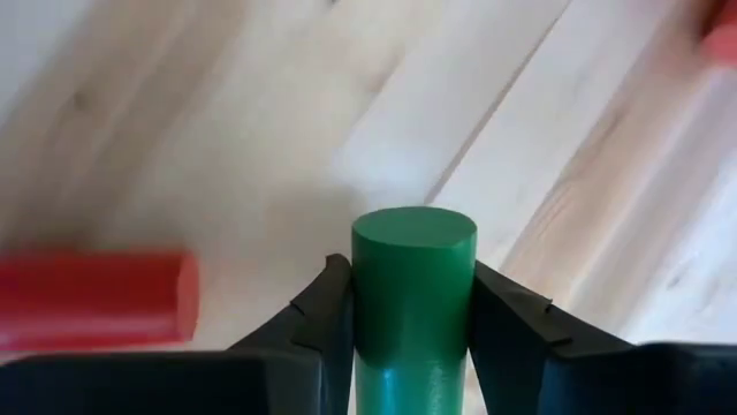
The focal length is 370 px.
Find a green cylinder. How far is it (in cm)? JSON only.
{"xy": [412, 241], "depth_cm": 8.0}
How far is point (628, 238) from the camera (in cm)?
18.1
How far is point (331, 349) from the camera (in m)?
0.068
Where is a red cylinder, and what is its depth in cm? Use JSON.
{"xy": [100, 300], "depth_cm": 10.4}
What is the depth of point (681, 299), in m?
0.195
